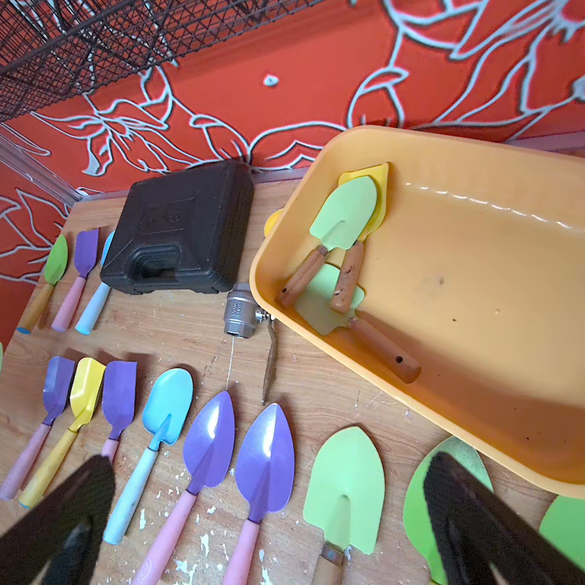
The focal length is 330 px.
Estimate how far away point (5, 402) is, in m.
0.615
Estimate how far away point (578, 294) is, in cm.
30.4
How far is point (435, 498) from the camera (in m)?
0.095
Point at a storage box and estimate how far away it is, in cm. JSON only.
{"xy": [572, 313], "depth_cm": 30.1}
